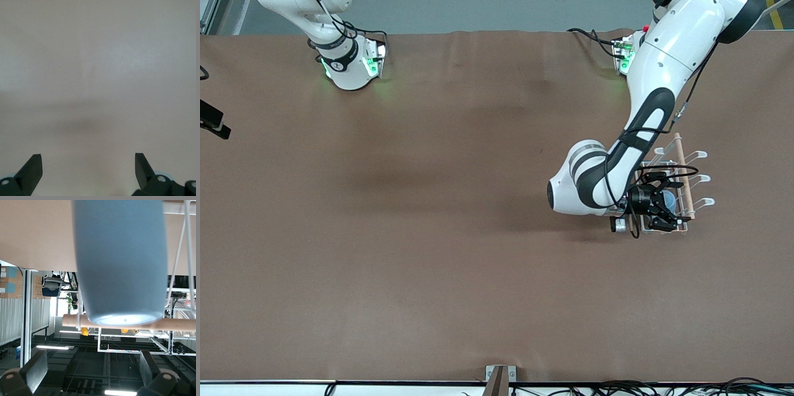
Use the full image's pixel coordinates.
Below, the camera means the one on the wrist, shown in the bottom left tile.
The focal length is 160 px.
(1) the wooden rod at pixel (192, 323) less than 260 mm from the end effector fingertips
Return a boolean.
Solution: True
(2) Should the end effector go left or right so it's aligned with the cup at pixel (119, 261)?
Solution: Right.
